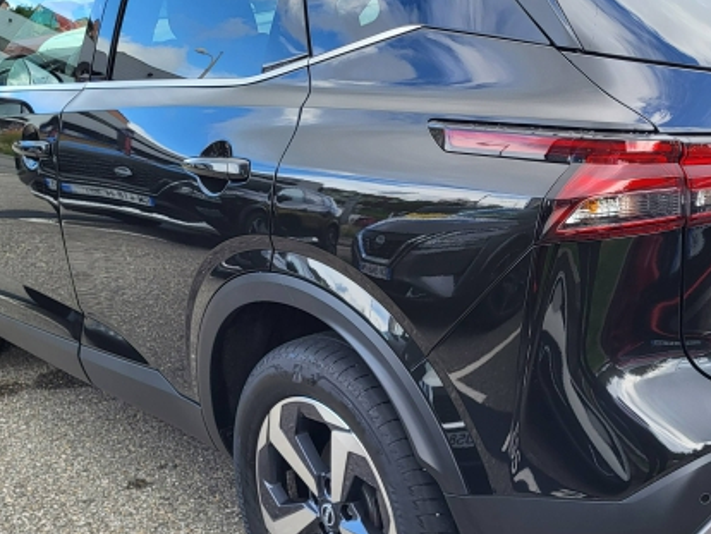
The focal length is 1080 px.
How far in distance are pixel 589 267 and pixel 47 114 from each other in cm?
197

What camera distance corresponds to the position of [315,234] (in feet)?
7.30

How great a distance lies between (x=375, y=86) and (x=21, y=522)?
193cm

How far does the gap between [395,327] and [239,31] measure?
95 cm

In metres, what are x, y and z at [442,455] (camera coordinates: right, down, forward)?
(0.16, 0.35, 2.01)

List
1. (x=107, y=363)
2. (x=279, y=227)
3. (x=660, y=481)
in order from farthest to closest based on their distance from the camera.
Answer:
(x=107, y=363), (x=279, y=227), (x=660, y=481)

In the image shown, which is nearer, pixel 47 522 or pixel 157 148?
pixel 157 148

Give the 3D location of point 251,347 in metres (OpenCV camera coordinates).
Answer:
(-0.25, 0.20, 2.66)

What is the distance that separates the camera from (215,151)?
251 centimetres

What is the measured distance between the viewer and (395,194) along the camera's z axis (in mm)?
2065

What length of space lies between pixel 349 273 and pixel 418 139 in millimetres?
302

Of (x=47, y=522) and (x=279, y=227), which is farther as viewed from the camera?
(x=47, y=522)

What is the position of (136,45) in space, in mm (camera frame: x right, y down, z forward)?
(-576, -587, 2982)

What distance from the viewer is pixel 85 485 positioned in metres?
3.59

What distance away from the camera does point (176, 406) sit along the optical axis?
2953 mm

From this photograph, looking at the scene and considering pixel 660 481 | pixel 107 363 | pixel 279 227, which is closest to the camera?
pixel 660 481

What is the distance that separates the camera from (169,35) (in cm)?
288

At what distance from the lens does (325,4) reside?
2.40m

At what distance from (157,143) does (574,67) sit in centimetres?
119

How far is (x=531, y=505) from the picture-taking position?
192cm

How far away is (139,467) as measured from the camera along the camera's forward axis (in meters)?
3.69

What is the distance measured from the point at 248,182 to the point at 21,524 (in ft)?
5.11
